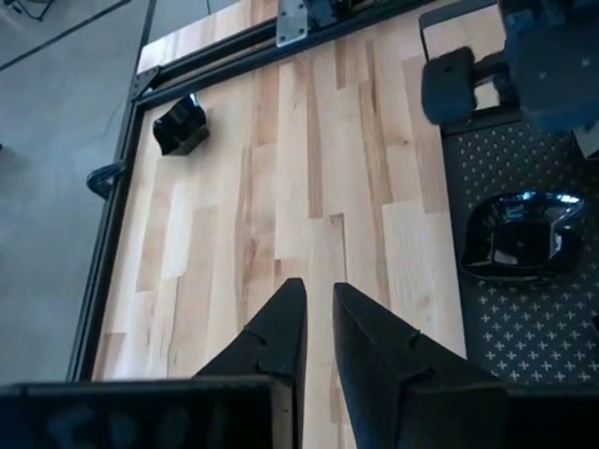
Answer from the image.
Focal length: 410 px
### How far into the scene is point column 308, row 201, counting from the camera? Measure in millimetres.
494 mm

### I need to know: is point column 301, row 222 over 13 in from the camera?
yes

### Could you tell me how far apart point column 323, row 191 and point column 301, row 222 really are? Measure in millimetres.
46 mm

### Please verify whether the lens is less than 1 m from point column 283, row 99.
yes

